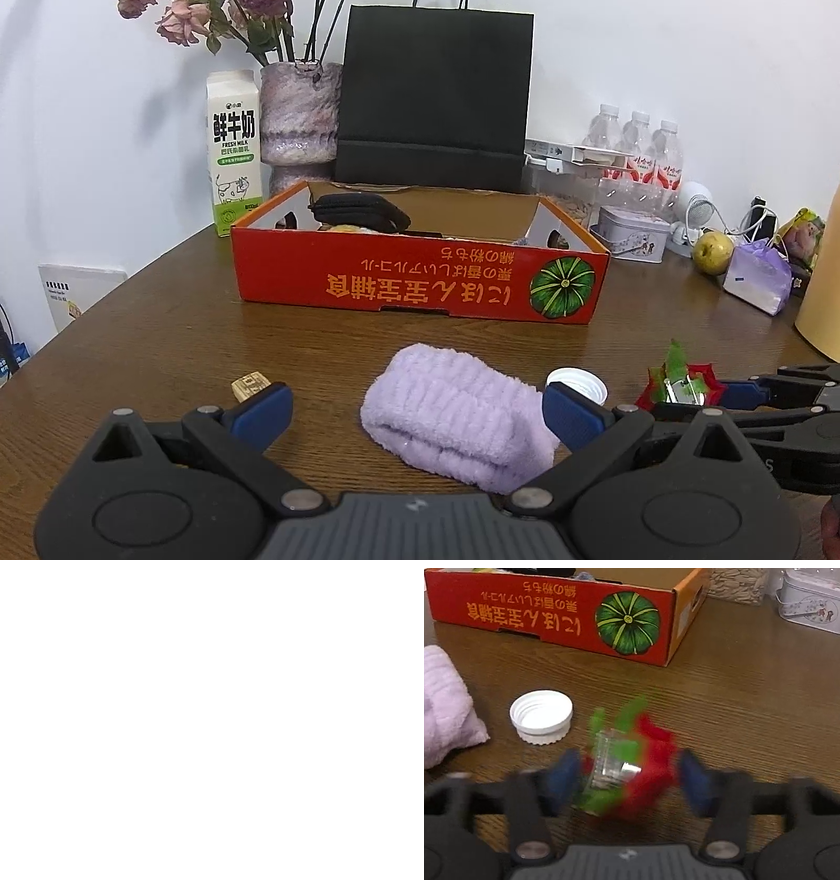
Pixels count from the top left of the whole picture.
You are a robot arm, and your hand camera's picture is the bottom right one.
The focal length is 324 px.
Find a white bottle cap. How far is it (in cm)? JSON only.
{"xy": [541, 715], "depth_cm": 19.6}
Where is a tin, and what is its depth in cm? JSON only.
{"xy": [815, 608], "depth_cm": 37.9}
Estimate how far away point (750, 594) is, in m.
0.44
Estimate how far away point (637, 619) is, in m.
0.26
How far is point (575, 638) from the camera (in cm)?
29.9
